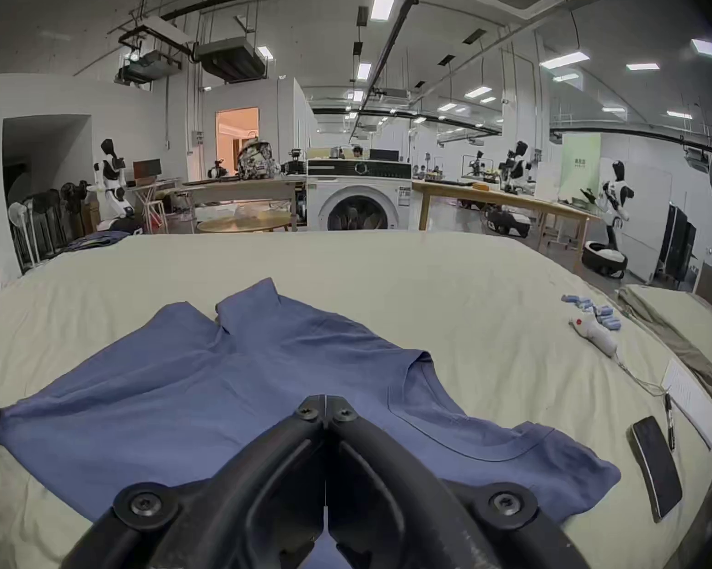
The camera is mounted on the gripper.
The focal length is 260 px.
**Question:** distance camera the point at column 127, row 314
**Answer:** 36.7cm

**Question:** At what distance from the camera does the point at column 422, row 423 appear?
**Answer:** 25.3cm

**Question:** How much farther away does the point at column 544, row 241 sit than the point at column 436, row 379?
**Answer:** 341.4cm

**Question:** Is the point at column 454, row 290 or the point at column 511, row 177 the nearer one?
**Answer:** the point at column 454, row 290

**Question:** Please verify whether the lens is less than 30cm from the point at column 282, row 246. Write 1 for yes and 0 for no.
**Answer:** 0

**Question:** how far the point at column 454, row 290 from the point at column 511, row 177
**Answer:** 419.6cm

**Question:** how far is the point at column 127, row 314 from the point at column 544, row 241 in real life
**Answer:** 505.6cm

